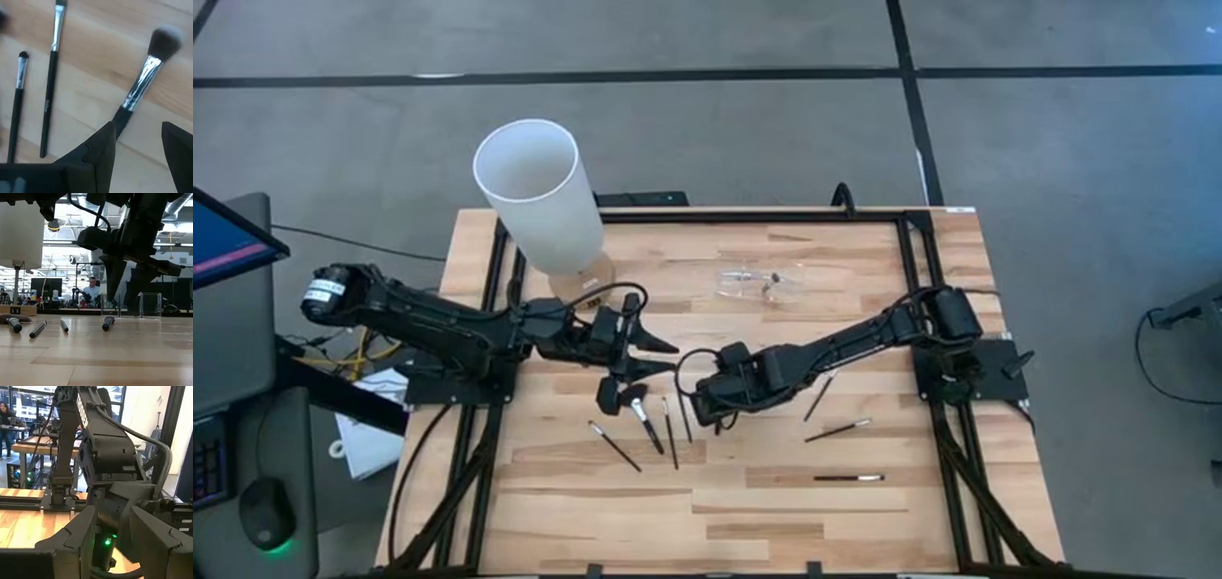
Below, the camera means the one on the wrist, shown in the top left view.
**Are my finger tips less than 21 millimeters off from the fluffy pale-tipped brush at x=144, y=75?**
no

